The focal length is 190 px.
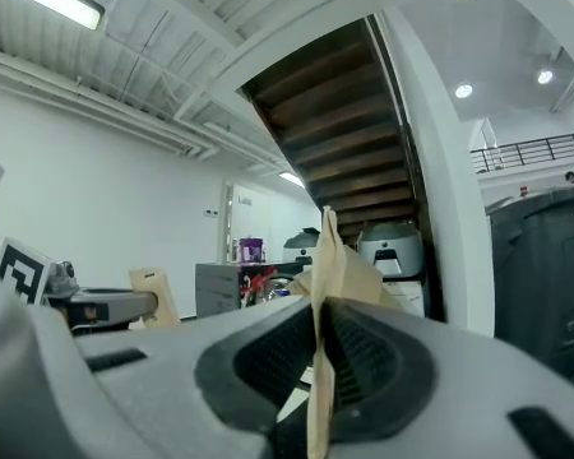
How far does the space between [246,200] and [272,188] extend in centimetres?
66.3

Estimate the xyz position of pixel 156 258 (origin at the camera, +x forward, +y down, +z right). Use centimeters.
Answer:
(220.5, 37.2, -158.6)

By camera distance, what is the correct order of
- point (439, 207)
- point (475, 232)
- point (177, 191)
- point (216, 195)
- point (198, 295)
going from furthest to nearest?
point (216, 195) → point (177, 191) → point (198, 295) → point (439, 207) → point (475, 232)

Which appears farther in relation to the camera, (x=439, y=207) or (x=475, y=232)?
(x=439, y=207)

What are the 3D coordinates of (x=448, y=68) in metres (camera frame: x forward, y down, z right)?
(2.547, -3.757, 3.639)

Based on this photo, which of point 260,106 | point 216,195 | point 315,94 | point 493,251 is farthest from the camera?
point 216,195

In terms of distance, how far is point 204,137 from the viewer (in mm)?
2248

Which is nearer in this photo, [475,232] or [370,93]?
[475,232]

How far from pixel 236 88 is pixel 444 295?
8.224 feet

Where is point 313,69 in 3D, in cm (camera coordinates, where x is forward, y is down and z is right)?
(126.1, -131.5, 16.5)

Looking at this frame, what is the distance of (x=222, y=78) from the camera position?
134.8cm

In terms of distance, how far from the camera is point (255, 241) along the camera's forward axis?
130.5cm

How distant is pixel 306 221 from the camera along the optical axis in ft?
14.054

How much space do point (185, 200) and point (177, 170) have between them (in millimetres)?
422

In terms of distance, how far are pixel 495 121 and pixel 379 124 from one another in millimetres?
6297

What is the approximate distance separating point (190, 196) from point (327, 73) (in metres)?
2.243

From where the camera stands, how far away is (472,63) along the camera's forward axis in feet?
7.078

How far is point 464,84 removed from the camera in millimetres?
2795

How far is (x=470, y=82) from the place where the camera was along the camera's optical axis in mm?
2669

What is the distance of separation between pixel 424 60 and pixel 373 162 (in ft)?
4.103

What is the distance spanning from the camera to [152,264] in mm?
2164

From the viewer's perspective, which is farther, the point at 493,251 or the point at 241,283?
the point at 241,283

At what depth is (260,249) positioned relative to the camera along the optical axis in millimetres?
1332
